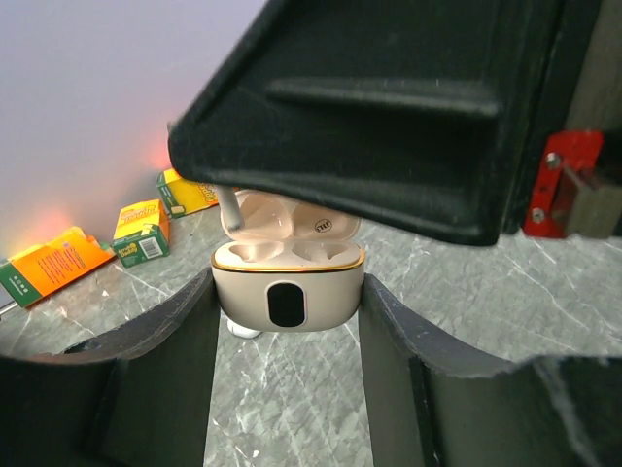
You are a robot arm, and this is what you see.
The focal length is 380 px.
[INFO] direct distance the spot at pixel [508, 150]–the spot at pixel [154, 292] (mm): 564
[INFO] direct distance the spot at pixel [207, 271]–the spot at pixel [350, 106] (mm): 88
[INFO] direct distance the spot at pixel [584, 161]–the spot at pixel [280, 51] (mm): 59
